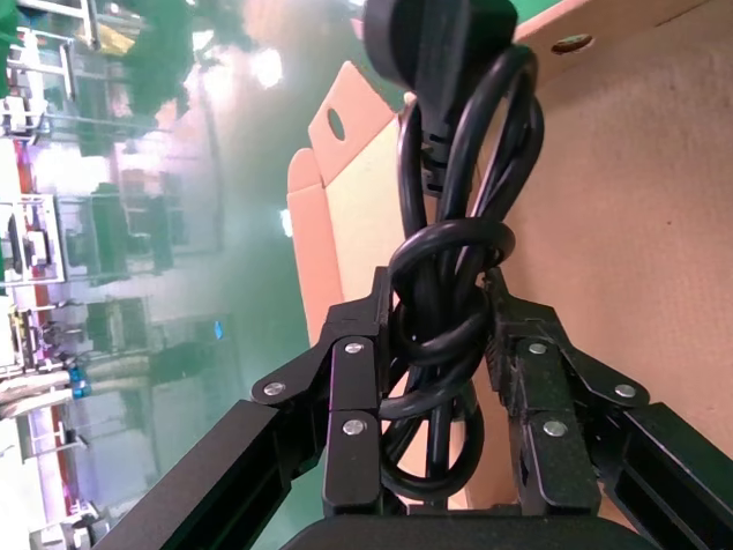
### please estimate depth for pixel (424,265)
13.7 cm

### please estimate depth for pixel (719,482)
8.2 cm

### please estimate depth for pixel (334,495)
8.4 cm

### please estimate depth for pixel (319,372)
12.0 cm

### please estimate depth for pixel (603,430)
10.8 cm

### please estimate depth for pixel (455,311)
14.3 cm

